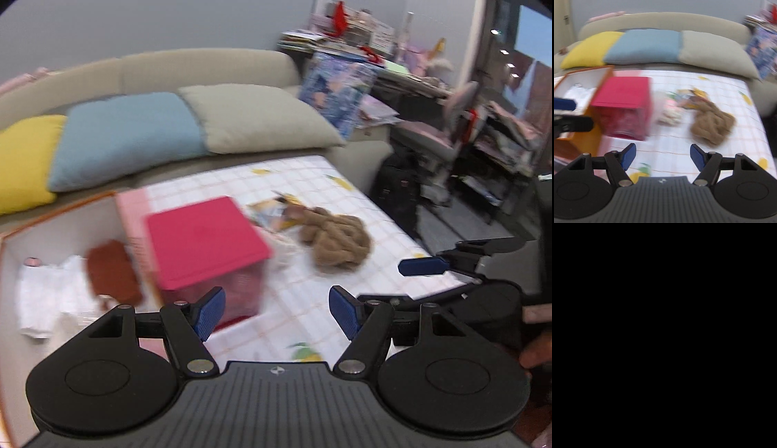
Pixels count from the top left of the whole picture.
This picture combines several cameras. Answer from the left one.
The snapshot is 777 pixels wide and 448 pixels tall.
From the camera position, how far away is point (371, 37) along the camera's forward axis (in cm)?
129.8

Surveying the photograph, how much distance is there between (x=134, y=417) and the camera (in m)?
0.04

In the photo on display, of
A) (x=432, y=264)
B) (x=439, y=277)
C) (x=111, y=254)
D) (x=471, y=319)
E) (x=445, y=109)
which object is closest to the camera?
(x=471, y=319)

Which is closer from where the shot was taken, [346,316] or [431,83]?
[346,316]

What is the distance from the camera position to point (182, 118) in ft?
2.02

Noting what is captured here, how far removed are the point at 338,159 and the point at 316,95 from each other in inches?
11.02

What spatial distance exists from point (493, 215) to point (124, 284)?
2183 millimetres

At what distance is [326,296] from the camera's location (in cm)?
37.6

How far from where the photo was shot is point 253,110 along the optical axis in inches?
26.36

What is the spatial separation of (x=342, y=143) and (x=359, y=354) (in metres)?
0.82

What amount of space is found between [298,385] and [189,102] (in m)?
0.83

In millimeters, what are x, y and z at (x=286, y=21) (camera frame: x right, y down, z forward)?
(55, -1316, 1224)

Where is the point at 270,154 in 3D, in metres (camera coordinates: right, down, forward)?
(-0.020, -0.215, 0.716)

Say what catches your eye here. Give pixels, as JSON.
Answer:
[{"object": "open orange-edged box", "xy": [13, 237]}]

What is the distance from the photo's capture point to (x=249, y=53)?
1158mm

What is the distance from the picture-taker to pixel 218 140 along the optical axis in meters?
0.59

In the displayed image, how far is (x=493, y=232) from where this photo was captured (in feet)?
4.54

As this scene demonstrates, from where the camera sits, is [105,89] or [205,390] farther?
[105,89]
